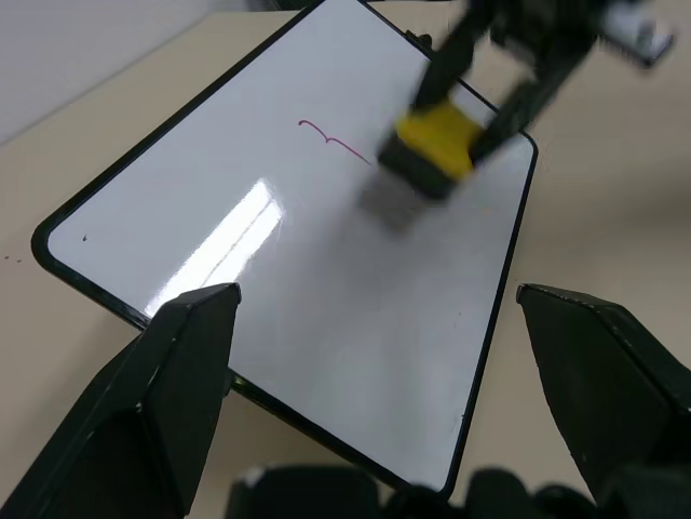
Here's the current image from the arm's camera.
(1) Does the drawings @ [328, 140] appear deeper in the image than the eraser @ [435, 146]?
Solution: Yes.
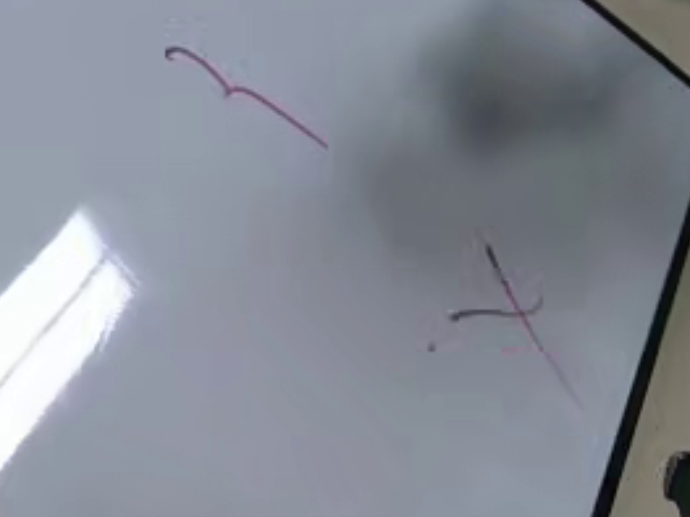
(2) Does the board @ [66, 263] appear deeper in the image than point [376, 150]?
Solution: No.
